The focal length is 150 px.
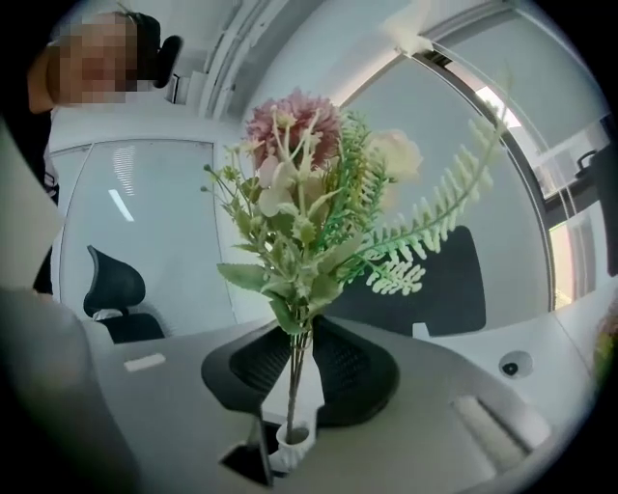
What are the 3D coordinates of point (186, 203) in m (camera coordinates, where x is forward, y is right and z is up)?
(0.821, -0.836, 0.284)

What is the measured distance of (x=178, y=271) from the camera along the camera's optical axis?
0.691m

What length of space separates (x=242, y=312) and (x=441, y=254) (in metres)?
0.994

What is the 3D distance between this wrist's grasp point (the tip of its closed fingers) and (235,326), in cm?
92.8

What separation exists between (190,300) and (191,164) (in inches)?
40.22

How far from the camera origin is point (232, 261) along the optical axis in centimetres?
88.7

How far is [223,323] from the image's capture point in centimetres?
75.4

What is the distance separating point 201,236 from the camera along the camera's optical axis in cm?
82.9

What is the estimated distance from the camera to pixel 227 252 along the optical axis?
2.914ft

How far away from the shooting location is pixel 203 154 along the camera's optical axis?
97.6cm

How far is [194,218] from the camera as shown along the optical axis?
32.74 inches

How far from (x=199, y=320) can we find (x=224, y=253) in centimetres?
44.6

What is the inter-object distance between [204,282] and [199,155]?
1.037m

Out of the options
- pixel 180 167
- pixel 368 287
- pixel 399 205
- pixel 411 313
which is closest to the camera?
pixel 411 313

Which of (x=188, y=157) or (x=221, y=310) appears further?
(x=188, y=157)

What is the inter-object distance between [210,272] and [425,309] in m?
1.031

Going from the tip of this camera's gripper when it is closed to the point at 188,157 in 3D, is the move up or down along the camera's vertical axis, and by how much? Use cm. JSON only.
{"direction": "up", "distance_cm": 76.2}

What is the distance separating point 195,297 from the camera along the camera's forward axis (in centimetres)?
70.9

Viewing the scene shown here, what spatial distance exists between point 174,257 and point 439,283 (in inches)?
46.40

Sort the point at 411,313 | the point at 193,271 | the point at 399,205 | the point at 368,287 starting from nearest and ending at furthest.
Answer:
the point at 411,313 < the point at 368,287 < the point at 399,205 < the point at 193,271

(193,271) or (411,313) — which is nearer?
(411,313)

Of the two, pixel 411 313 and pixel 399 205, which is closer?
pixel 411 313

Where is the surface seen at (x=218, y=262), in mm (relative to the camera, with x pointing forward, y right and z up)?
(851, -572, -122)

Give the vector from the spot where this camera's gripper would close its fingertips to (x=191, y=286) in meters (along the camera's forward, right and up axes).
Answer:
(0.610, -0.682, -0.198)

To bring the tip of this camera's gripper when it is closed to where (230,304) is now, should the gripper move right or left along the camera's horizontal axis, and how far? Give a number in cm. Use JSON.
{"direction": "left", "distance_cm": 47.7}

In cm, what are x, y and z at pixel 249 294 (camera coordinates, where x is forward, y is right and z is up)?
(88.7, -37.8, -33.2)

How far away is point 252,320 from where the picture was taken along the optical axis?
843mm
